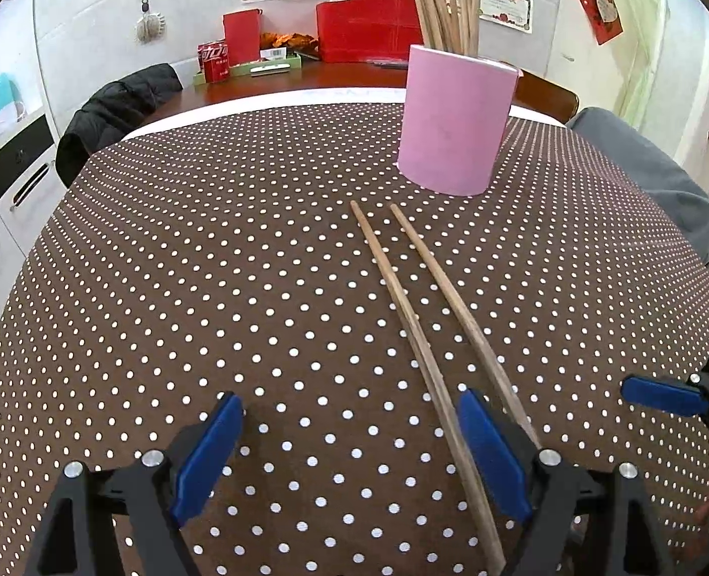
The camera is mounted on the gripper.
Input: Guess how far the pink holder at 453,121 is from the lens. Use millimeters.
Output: 184mm
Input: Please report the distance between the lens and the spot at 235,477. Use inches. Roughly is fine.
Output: 4in
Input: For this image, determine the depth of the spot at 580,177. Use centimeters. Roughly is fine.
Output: 29cm
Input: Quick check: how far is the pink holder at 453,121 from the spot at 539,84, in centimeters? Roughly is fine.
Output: 87cm
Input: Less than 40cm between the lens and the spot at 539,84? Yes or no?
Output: no
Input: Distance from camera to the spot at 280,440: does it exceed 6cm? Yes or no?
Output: yes
